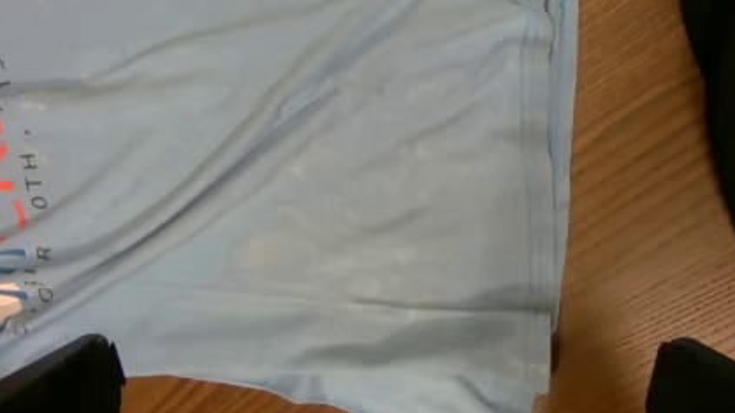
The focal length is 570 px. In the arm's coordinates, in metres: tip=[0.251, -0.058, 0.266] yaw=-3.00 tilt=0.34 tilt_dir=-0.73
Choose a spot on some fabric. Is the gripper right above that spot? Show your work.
Fabric: at (201, 83)
Going straight down, the gripper lands at: (483, 140)
Gap right in the image ≈ -0.196 m
Gap up in the image ≈ 0.033 m
Image right, in the arm's axes = (cos(yaw), sin(yaw)) = (cos(-3.00), sin(-3.00)) = (-0.990, -0.141)
Image up, in the arm's axes = (-sin(yaw), cos(yaw)) = (0.141, -0.990)
Move = gap right * image right + gap up * image up = -0.196 * (-0.990, -0.141) + 0.033 * (0.141, -0.990) = (0.199, -0.005) m
Target = tip + move = (0.251, -0.058) + (0.199, -0.005) = (0.450, -0.063) m
Length of the move = sqrt(0.199^2 + (-0.005)^2) = 0.199 m
Lined up (within 0.02 m)? 0.199 >= 0.02, so no
